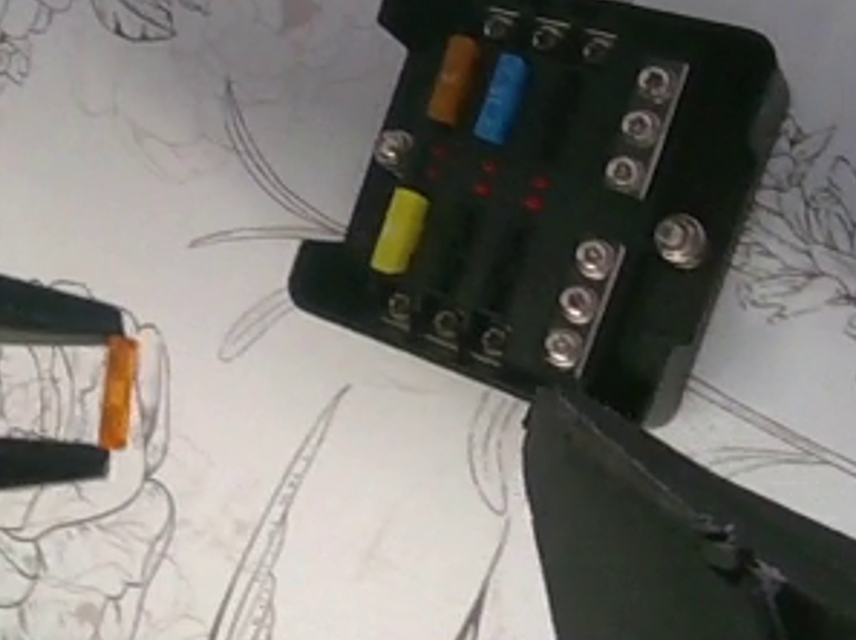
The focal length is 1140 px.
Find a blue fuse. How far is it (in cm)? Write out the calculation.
Position in the image: (505, 90)
Opposite edges: (487, 139), (518, 58)
Size in pixels = √((518 - 487)² + (139 - 58)²) = 87 px
Actual size ≈ 1.9 cm
Depth = focal length × actual size / size in pixels = 1140 × 1.9 / 87 = 24.9 cm
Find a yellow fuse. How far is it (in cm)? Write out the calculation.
Position in the image: (404, 223)
Opposite edges: (387, 272), (414, 192)
Size in pixels = √((414 - 387)² + (272 - 192)²) = 84 px
Actual size ≈ 1.9 cm
Depth = focal length × actual size / size in pixels = 1140 × 1.9 / 84 = 25.8 cm
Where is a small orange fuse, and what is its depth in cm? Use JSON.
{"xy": [122, 350], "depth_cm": 19.1}
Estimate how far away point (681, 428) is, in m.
0.253
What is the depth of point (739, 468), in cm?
24.6
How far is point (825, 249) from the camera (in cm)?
24.2
